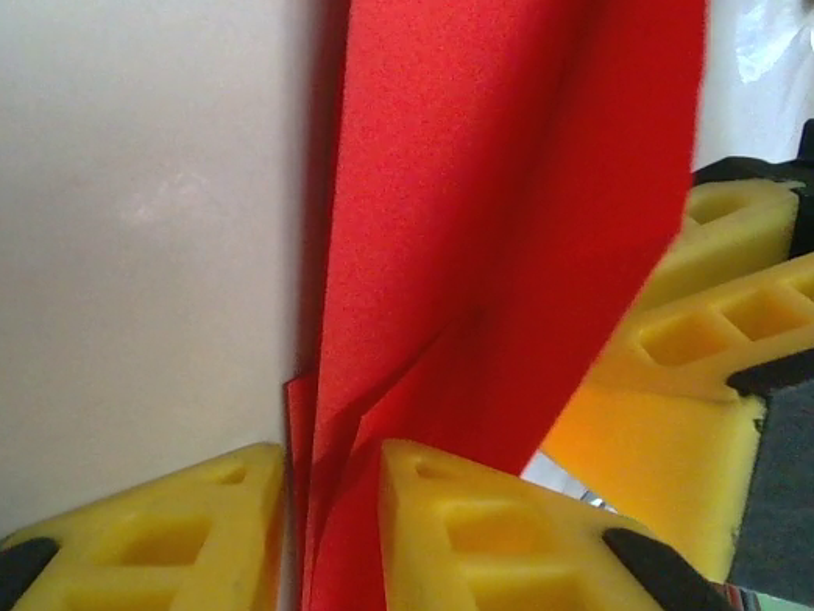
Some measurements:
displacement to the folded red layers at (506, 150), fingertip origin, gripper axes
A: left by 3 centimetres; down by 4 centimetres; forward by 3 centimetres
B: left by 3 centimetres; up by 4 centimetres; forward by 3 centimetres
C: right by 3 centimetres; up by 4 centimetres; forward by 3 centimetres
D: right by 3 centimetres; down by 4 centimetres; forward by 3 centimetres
C
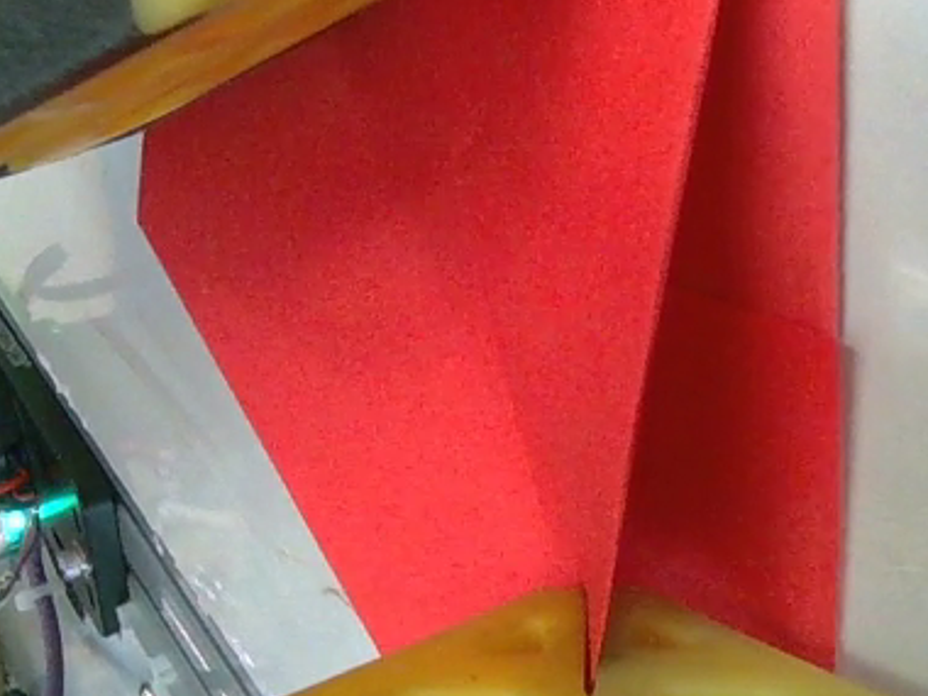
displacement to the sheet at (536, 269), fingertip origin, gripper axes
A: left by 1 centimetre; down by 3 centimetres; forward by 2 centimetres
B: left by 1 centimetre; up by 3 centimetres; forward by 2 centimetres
B
